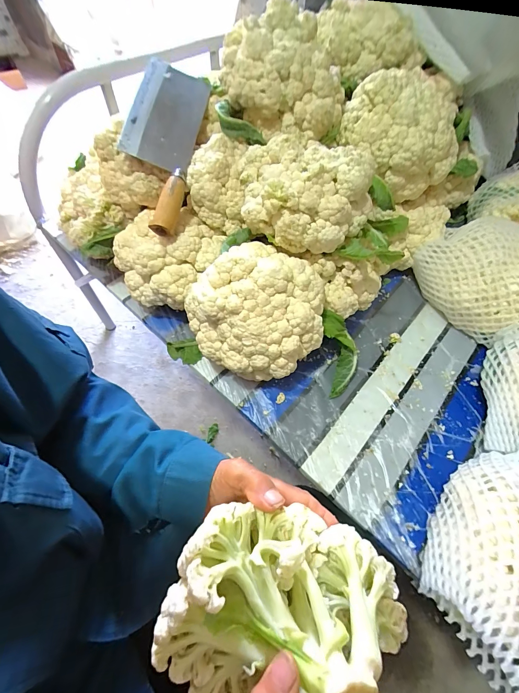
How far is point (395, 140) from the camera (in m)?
0.426
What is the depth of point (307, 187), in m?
0.366
